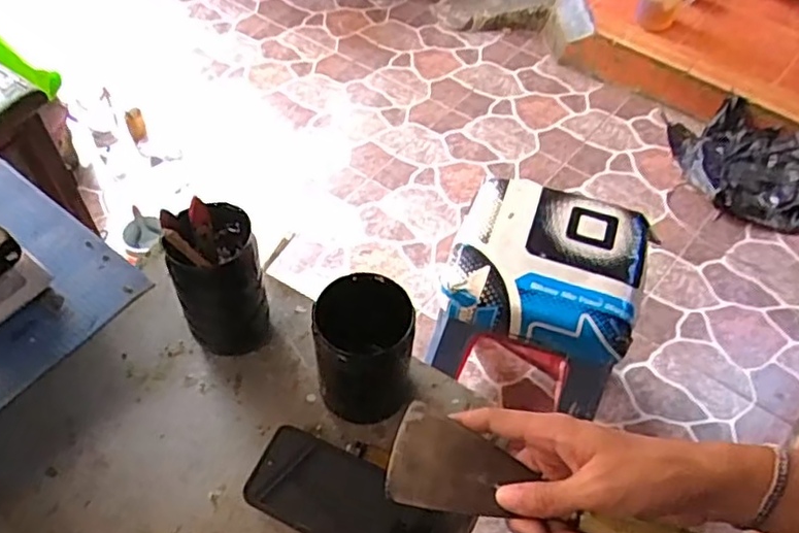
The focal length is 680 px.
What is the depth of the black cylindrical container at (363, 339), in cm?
62.5
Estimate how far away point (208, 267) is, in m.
0.61
